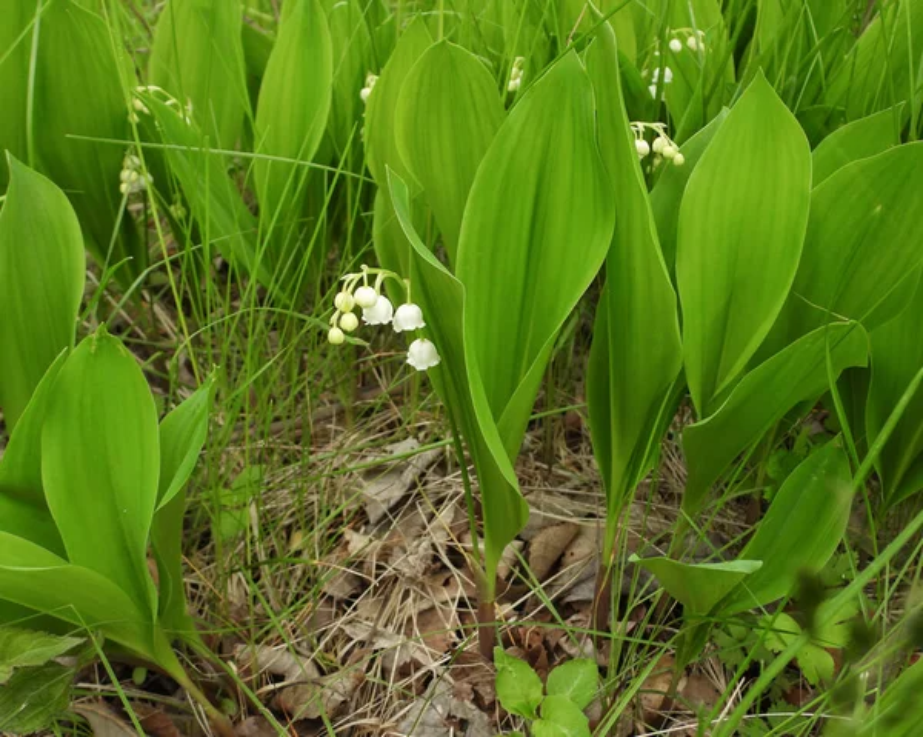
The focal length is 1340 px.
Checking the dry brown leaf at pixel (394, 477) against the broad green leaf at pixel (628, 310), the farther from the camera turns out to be the dry brown leaf.
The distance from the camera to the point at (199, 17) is 583 mm.
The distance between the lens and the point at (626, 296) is 423 mm.
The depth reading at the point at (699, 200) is 421 mm.
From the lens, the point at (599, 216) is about 410 mm away.
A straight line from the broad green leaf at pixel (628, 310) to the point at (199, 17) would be 266 mm long.
